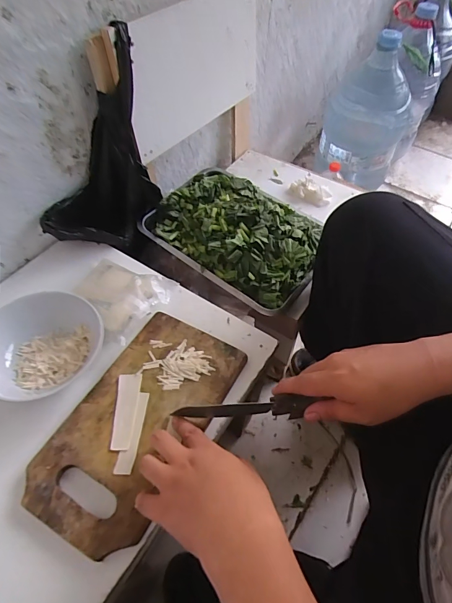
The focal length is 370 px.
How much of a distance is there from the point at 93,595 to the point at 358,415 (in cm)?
31.6

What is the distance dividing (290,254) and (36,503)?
50.7 centimetres

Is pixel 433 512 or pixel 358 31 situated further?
pixel 358 31

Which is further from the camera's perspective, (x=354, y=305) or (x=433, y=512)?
(x=354, y=305)

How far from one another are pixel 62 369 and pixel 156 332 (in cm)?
13.0

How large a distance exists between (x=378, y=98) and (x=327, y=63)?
336 mm

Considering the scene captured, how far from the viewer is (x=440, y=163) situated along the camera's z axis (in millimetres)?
1328

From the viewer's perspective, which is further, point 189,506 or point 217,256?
point 217,256

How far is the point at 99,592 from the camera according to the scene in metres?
0.363

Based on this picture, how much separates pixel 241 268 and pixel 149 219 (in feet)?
0.745

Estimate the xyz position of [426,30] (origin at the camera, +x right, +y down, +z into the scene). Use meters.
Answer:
(0.552, -0.747, 1.005)

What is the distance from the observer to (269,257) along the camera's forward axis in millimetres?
653

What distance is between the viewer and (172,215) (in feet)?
2.338

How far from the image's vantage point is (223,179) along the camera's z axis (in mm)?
750

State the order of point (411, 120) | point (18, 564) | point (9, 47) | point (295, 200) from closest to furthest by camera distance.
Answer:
1. point (18, 564)
2. point (9, 47)
3. point (295, 200)
4. point (411, 120)

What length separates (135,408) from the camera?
454mm

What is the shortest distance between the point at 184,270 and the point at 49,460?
0.379 meters

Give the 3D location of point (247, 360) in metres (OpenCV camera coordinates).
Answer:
(0.030, 0.082, 0.509)

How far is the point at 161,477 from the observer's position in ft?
1.162

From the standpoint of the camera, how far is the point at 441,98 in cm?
137.0

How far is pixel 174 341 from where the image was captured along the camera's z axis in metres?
0.517

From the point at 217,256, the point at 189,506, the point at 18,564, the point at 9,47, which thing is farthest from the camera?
the point at 217,256

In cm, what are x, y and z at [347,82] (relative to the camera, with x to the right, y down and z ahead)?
(32.4, -58.8, 97.8)
